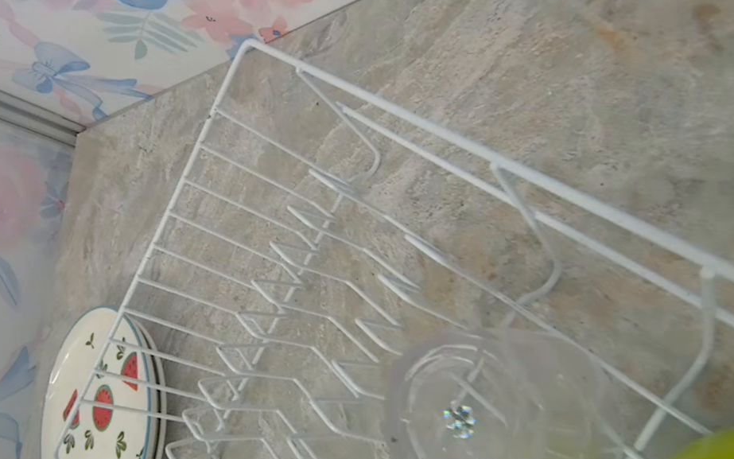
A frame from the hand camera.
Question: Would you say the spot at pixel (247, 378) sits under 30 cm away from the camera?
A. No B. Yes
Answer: A

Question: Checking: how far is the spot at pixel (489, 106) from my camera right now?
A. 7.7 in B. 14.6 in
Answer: B

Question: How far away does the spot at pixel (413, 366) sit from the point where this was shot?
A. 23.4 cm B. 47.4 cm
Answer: A

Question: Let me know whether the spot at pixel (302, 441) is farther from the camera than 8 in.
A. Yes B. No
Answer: A

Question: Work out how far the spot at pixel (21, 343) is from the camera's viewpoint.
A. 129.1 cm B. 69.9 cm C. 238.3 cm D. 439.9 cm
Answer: B

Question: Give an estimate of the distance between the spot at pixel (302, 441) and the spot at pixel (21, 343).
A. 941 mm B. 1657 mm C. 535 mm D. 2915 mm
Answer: C

